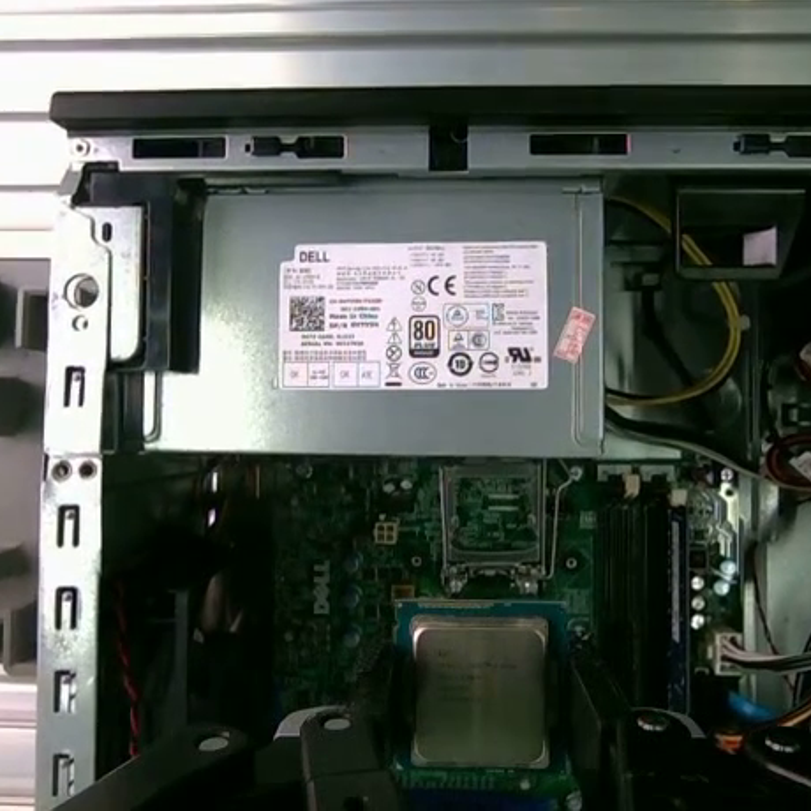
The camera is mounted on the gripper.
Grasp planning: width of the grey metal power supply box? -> Close to 7.8 cm.
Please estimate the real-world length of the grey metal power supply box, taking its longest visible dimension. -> Estimated 11.5 cm.
